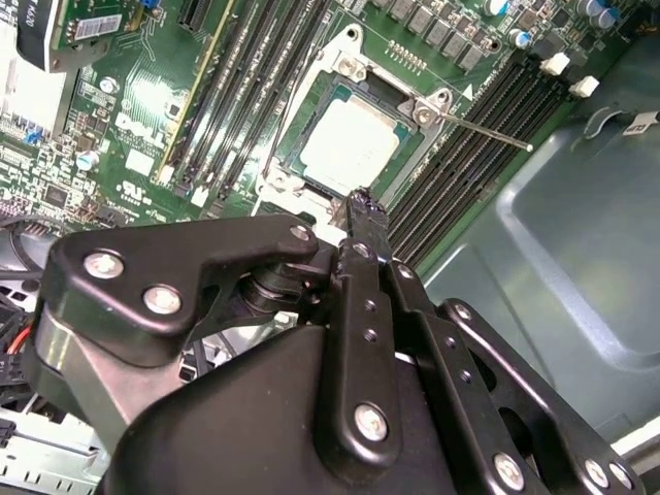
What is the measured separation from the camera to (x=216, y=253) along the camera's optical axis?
8.8 cm

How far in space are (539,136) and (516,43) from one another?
0.06 m

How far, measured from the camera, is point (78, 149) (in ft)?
0.72

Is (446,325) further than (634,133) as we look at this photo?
No

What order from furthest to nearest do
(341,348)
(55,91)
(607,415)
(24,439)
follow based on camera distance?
(24,439) > (55,91) > (607,415) > (341,348)

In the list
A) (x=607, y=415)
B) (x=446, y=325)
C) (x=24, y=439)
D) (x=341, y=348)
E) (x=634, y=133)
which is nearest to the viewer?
(x=341, y=348)

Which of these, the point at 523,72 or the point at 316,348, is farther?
the point at 523,72

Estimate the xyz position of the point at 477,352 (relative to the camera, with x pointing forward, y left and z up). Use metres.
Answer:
(0.110, -0.040, -0.029)

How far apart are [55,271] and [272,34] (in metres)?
0.16

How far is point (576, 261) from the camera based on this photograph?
0.584 feet

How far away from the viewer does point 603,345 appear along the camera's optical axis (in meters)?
0.15

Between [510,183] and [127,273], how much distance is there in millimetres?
221

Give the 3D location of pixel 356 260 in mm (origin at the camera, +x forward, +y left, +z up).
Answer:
(116, -8, -4)

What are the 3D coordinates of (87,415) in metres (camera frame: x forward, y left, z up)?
(0.066, 0.040, -0.028)

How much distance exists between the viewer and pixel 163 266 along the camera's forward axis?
7.6 cm

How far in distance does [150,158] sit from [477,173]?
18.4 cm

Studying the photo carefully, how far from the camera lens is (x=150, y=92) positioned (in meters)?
0.21

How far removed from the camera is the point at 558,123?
21.8cm

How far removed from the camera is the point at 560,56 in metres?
0.18

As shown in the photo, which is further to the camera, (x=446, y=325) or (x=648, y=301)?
(x=648, y=301)

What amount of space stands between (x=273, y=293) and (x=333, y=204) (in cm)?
13.3

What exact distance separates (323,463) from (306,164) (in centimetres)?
18.0

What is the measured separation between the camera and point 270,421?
63mm
